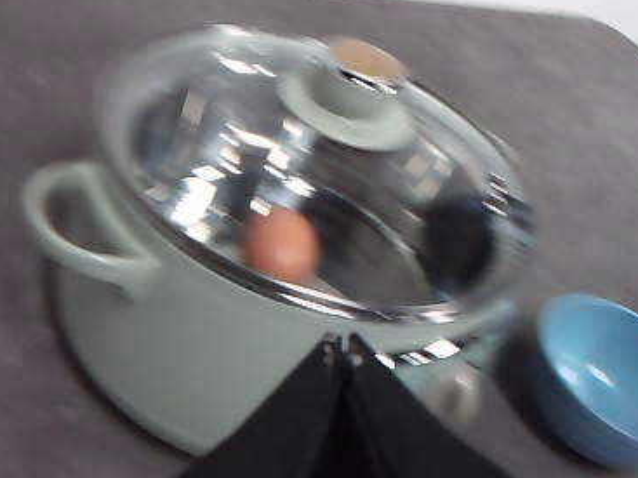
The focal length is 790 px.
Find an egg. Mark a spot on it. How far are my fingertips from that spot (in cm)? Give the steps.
Where the fingertips would meet: pixel (341, 360), depth ≈ 13.3 cm
Egg: pixel (280, 242), depth ≈ 42.9 cm
Ahead = object depth - fingertip depth = 42.9 - 13.3 = 29.6 cm
Right of the fingertips ≈ -3.3 cm
Down from the fingertips ≈ -0.4 cm
Distance = √(ahead² + right² + down²) = √(29.6² + (-3.3)² + (-0.4)²) = 29.8 cm
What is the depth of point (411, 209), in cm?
50.7
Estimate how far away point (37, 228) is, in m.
0.328
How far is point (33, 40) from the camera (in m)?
0.665
